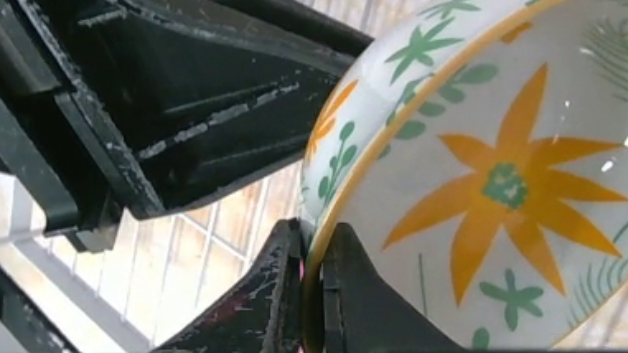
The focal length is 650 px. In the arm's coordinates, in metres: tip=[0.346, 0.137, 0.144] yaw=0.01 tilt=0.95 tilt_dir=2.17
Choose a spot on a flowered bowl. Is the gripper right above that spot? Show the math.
Flowered bowl: pixel (513, 145)
Going straight down, the gripper lands at: (363, 215)
Error right in the image ≈ 0.023 m
Error up in the image ≈ 0.016 m
Image right, in the arm's axes = (cos(yaw), sin(yaw)) = (cos(0.01), sin(0.01)) = (1.000, 0.010)
Image up, in the arm's axes = (-sin(yaw), cos(yaw)) = (-0.010, 1.000)
Move = error right × image right + error up × image up = 0.023 × (1.000, 0.010) + 0.016 × (-0.010, 1.000) = (0.023, 0.016) m
New position = tip + move = (0.346, 0.137) + (0.023, 0.016) = (0.369, 0.153) m
Length of the move = √(0.023² + 0.016²) = 0.028 m
Lined up (within 0.02 m)? 0.028 ≥ 0.02, so no
